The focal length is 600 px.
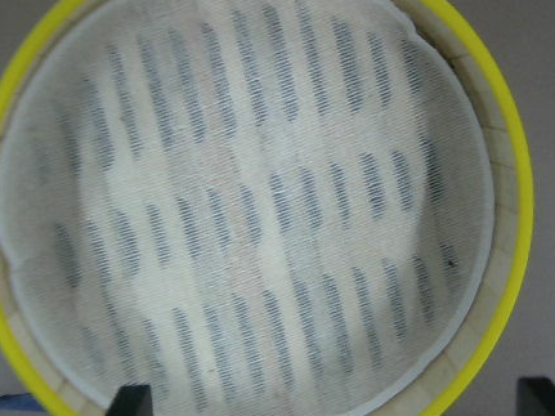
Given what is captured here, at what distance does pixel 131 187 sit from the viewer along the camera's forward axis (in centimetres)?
26.8

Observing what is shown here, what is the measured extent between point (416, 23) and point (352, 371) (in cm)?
16.0

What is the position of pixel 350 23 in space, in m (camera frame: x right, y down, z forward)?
(0.032, -0.081, 0.256)

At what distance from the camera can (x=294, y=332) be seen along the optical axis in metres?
0.280

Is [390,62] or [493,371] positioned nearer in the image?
[390,62]

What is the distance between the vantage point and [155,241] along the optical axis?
0.272 metres

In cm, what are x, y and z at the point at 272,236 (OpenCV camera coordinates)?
(-0.2, 1.3, 27.7)

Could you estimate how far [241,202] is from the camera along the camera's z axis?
27.4cm

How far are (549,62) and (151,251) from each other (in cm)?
20.7

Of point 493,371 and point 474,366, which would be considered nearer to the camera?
point 474,366

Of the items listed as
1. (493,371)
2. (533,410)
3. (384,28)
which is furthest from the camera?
(493,371)

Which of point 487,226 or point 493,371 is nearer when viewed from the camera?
point 487,226

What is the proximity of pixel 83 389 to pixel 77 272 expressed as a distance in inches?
1.99

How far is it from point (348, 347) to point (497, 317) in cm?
6.8

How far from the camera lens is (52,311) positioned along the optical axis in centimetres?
26.6

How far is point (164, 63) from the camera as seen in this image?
0.258 meters

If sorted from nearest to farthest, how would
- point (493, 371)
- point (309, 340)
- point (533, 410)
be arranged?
point (533, 410)
point (309, 340)
point (493, 371)

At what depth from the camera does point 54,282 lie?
26.6 centimetres

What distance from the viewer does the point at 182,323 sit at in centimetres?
27.7

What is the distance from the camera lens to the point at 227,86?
0.872ft

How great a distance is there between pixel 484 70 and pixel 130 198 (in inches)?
6.44

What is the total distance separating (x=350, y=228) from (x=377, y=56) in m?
0.080

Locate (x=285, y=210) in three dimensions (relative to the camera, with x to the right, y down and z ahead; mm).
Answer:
(4, 1, 276)
